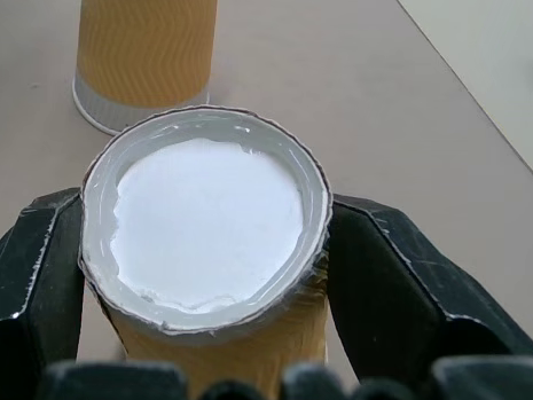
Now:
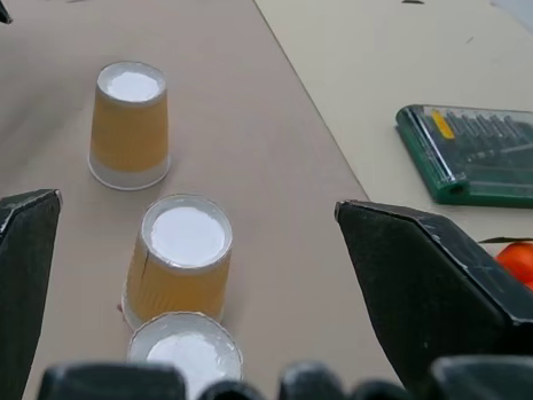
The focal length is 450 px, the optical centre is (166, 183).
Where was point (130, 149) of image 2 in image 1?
[148, 60]
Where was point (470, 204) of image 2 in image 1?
out of view
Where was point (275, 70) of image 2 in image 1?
out of view
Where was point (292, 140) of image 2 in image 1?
[385, 75]
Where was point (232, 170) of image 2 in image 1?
[302, 115]
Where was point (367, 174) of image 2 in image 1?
[509, 129]
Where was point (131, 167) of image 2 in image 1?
[147, 97]
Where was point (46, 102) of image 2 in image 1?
[11, 3]
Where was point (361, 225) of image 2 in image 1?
on the gripper
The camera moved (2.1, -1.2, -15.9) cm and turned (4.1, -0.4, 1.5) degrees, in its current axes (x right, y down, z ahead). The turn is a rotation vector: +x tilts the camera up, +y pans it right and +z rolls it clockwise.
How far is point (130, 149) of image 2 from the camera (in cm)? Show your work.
Match in image 1: (148, 60)
Lens distortion: small
Corrected for the turn = (148, 60) rotated by (-4.1, 0.4, -1.5) degrees = (149, 94)
Parallax in y = 94 - 149 = -55 px
Pixels from centre = 94 - 183 = -89 px
Depth = (focal length * move down - pixels from centre * move ahead) / parallax = (450 * (-1.2) - (-89) * (-15.9)) / (-55) = (-540 - 1415.1) / (-55) = -1955.1 / (-55) = 35.5 cm
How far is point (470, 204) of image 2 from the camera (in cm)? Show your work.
Match in image 1: out of view, so can't triangulate
Depth by eye ~ 41.4 cm
